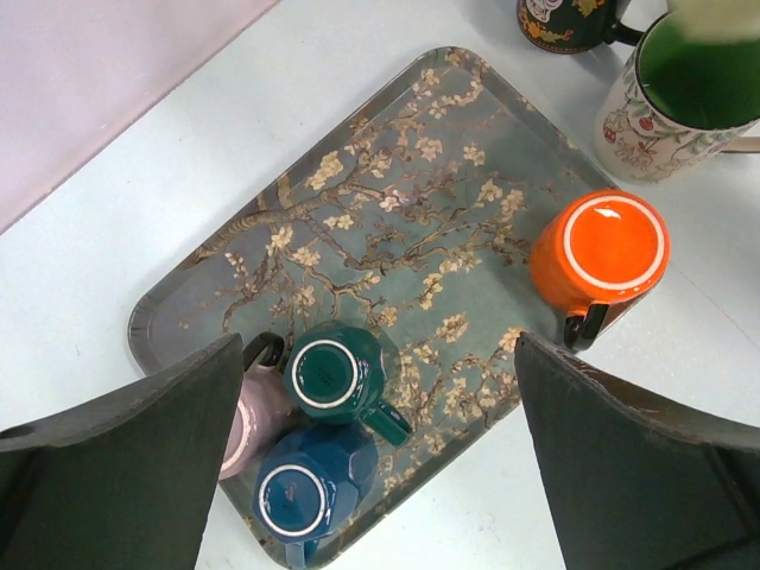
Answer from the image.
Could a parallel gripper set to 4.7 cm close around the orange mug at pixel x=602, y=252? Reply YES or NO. NO.
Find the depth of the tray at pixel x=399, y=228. 44.5 cm.
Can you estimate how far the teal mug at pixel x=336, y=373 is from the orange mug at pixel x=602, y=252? 21.1 cm.
